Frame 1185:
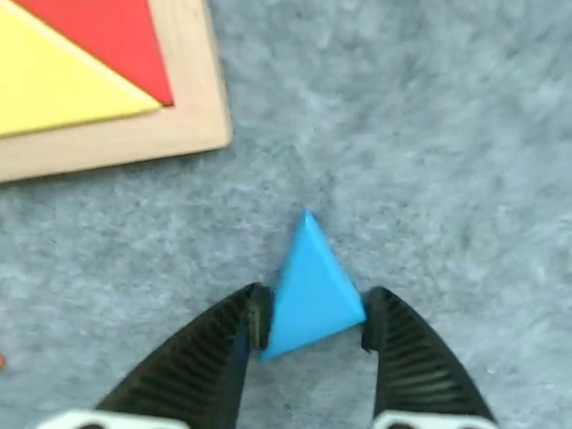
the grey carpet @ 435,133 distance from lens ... 9.4 cm.
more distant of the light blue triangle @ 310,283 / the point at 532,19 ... The light blue triangle @ 310,283.
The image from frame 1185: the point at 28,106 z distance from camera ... 8.4 cm.
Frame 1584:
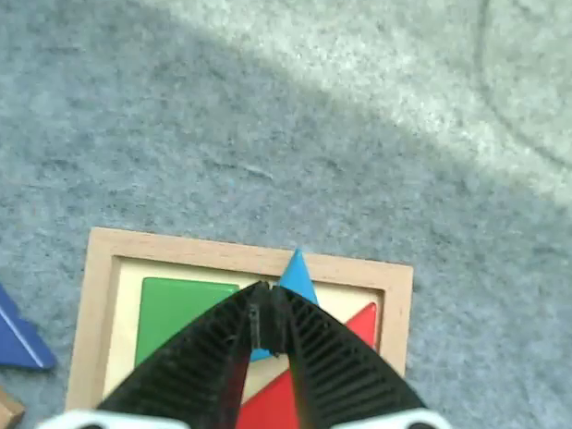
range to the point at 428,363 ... 15.2 cm.
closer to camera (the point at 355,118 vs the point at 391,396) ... The point at 391,396.
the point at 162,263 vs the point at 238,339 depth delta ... 6.2 cm.
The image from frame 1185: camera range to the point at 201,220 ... 10.6 cm.
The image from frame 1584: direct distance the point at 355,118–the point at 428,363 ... 9.6 cm.
